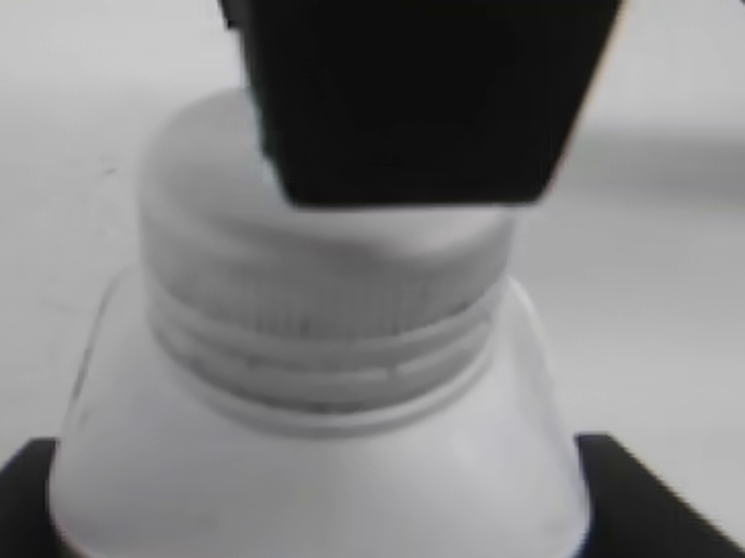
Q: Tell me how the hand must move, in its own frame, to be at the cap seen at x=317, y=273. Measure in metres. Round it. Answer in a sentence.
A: Relative to the jaws and in their own frame, the cap seen at x=317, y=273 is 0.00m to the left, 0.04m up and 0.02m back.
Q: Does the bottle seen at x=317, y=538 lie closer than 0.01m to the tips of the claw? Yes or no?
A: No
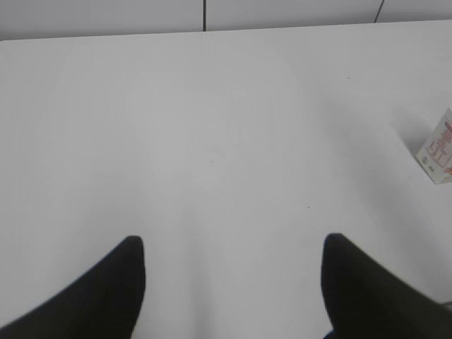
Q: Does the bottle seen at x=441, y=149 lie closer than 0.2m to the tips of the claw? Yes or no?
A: No
